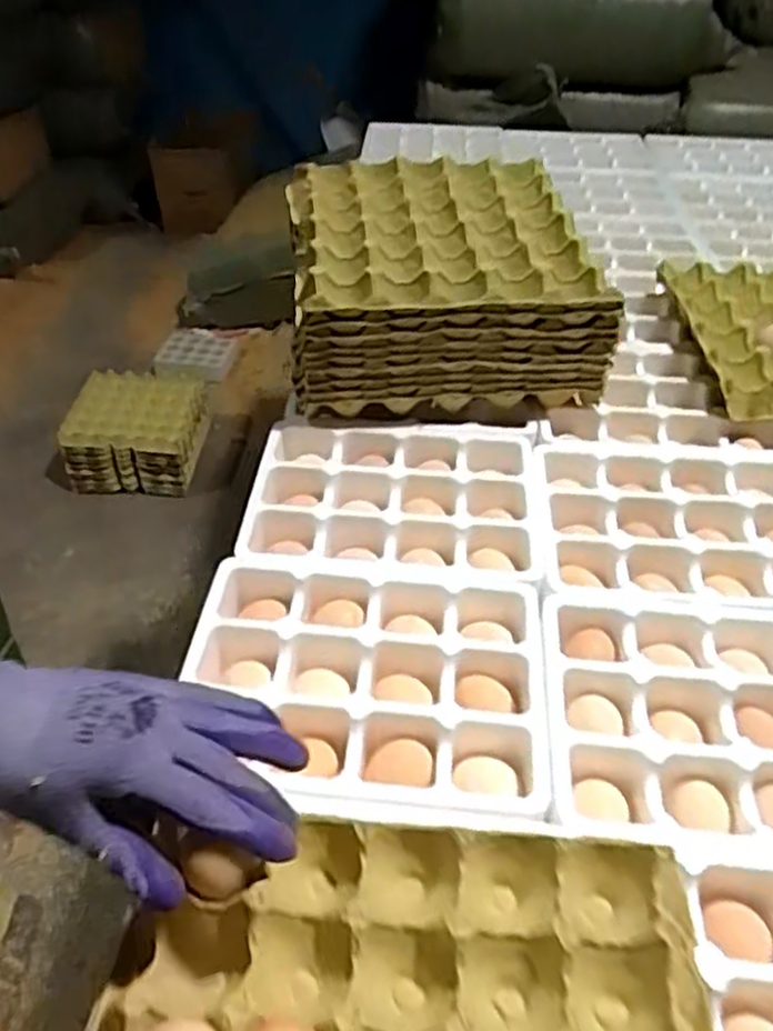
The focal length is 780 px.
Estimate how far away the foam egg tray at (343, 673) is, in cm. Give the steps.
Opposite edges: (181, 670), (544, 707)
Real size ≈ 25.7 cm
Apparent size = √((544 - 181)² + (707 - 670)²) = 365 px
Distance = focal length · real size / apparent size = 780 · 25.7 / 365 = 54.9 cm
